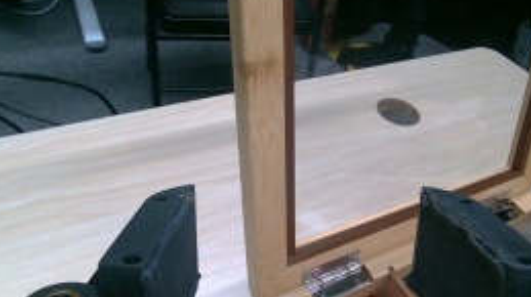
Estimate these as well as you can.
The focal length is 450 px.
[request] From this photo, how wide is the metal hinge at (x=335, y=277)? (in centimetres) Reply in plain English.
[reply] To fit around the metal hinge at (x=335, y=277), the fingers should spread 1.8 centimetres.
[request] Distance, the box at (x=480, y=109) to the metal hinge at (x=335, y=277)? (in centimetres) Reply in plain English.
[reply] From the box at (x=480, y=109) to the metal hinge at (x=335, y=277) it is 13.9 centimetres.
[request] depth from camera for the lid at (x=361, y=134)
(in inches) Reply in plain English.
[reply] In camera coordinates, the lid at (x=361, y=134) has a depth of 9.1 inches.
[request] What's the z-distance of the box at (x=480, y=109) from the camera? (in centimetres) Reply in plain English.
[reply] From the lens, the box at (x=480, y=109) is about 27.4 centimetres away.
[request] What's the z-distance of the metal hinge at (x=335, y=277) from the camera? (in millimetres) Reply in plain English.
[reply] From the viewpoint of this photo, the metal hinge at (x=335, y=277) is 247 millimetres away.
